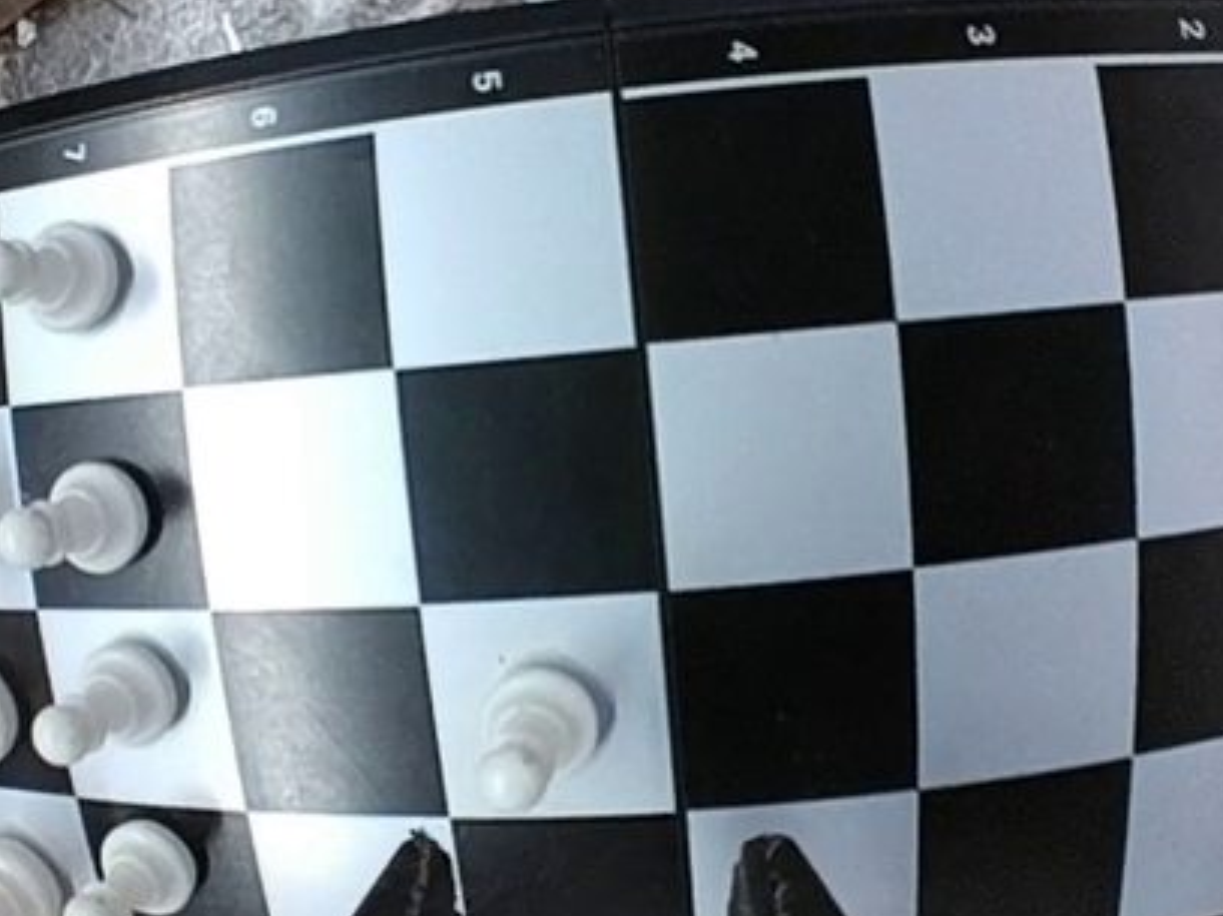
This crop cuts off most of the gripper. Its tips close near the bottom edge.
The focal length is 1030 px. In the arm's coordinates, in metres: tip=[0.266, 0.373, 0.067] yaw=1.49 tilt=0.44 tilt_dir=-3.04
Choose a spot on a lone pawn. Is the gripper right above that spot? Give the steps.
Lone pawn: pixel (539, 728)
Going straight down, the gripper lands at: (620, 747)
Error right in the image ~ -0.010 m
Error up in the image ~ 0.003 m
Image right, in the arm's axes = (cos(yaw), sin(yaw)) = (cos(1.49), sin(1.49)) = (0.081, 0.997)
Image up, in the arm's axes = (-sin(yaw), cos(yaw)) = (-0.997, 0.081)
Move = error right * image right + error up * image up = -0.010 * (0.081, 0.997) + 0.003 * (-0.997, 0.081) = (-0.004, -0.010) m
New position = tip + move = (0.266, 0.373) + (-0.004, -0.010) = (0.262, 0.363) m
Distance to move = sqrt((-0.004)**2 + (-0.010)**2) = 0.011 m
Lined up (within 0.02 m)? 0.011 < 0.02, so yes
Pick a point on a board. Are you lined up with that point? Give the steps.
Board: pixel (1008, 451)
Going straight down, the gripper lands at: (620, 747)
Error right in the image ~ 0.051 m
Error up in the image ~ 0.039 m
Image right, in the arm's axes = (cos(yaw), sin(yaw)) = (cos(1.49), sin(1.49)) = (0.081, 0.997)
Image up, in the arm's axes = (-sin(yaw), cos(yaw)) = (-0.997, 0.081)
Move = error right * image right + error up * image up = 0.051 * (0.081, 0.997) + 0.039 * (-0.997, 0.081) = (-0.035, 0.054) m
New position = tip + move = (0.266, 0.373) + (-0.035, 0.054) = (0.231, 0.427) m
Distance to move = sqrt((-0.035)**2 + 0.054**2) = 0.064 m
Lined up (within 0.02 m)? 0.064 >= 0.02, so no
